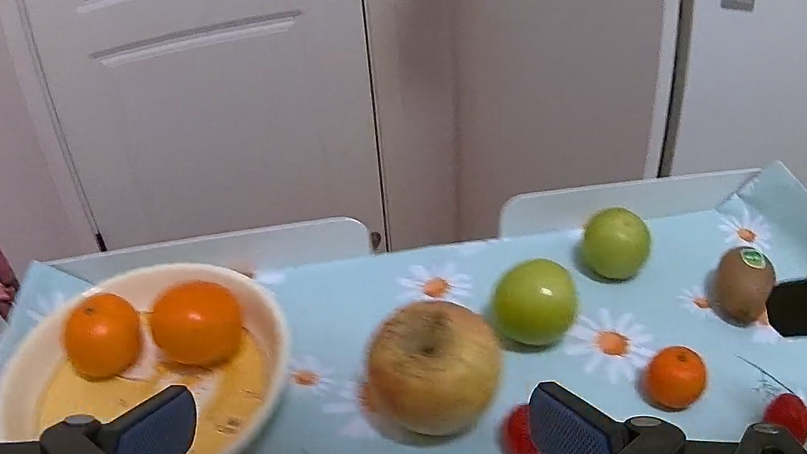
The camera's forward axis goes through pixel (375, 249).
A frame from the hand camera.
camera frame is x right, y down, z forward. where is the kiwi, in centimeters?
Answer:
26.8, 1.5, 32.9
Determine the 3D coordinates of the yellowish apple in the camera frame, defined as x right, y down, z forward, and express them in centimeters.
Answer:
3.5, 5.2, 27.4
